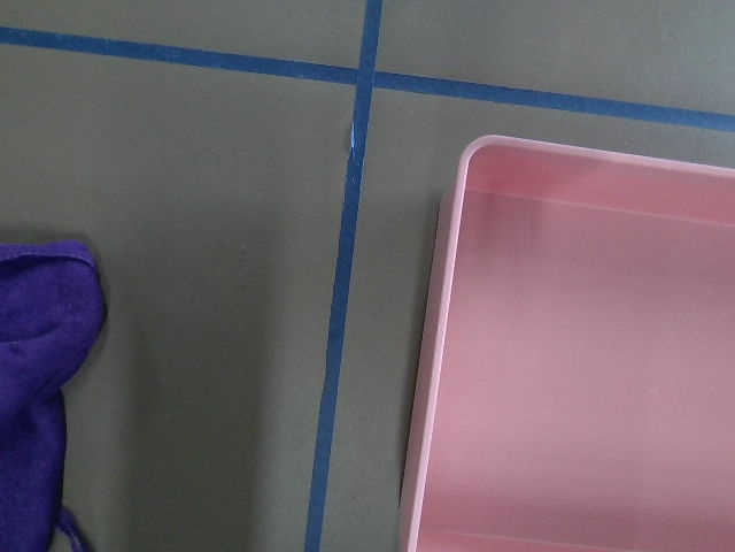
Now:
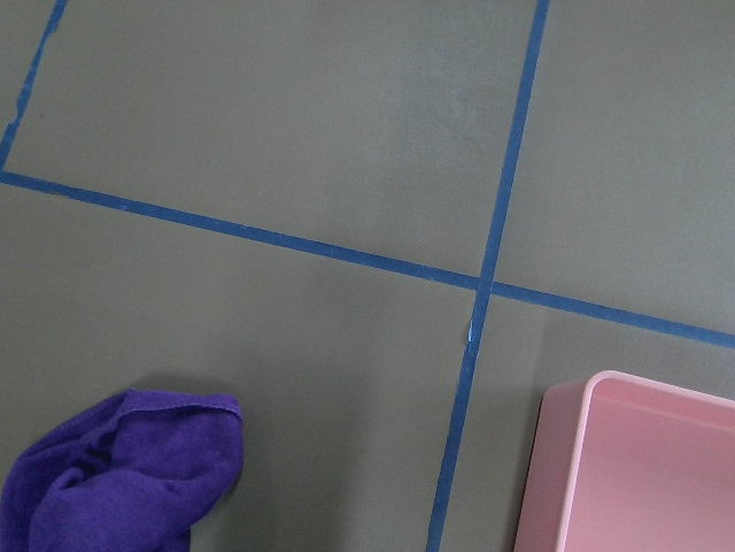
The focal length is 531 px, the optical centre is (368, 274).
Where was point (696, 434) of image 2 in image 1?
[612, 222]
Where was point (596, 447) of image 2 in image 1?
[502, 250]
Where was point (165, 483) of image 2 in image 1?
[9, 345]
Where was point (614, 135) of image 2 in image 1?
out of view
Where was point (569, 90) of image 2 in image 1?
out of view
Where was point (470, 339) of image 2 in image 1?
[353, 145]
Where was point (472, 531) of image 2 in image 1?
[373, 355]
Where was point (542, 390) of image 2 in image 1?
[438, 196]
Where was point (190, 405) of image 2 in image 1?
[22, 256]
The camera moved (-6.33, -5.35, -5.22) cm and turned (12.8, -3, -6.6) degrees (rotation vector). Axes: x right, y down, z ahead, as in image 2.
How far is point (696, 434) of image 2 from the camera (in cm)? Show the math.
In image 1: (612, 222)
Lens distortion: small
Without the rotation = (612, 222) rotated by (-12.8, 3, 6.6) degrees = (647, 372)
Disparity in y = 372 - 434 = -62 px
Pixels from centre = 372 - 274 = 98 px
Depth = (focal length × move down - pixels from centre × move ahead) / disparity = (531 × (-5.35) - 98 × (-5.22)) / (-62) = (-2840.85 - (-511.56)) / (-62) = -2329.29 / (-62) = 37.6 cm
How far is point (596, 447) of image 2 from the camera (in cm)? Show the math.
In image 1: (502, 250)
Lens distortion: small
Without the rotation = (502, 250) rotated by (-12.8, 3, 6.6) degrees = (530, 388)
Disparity in x = 530 - 596 = -66 px
Pixels from centre = 530 - 368 = 162 px
Depth = (focal length × move right - pixels from centre × move ahead) / disparity = (531 × (-6.33) - 162 × (-5.22)) / (-66) = (-3361.23 - (-845.64)) / (-66) = -2515.59 / (-66) = 38.1 cm
